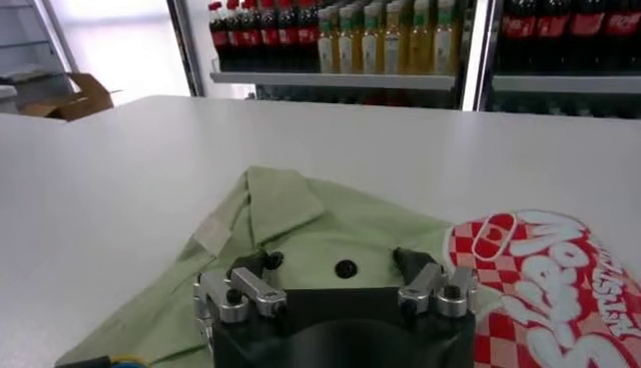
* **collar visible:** 1
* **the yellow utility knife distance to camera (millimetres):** Not in the image
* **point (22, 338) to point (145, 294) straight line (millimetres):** 74
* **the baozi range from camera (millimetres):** Not in frame
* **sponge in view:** 0
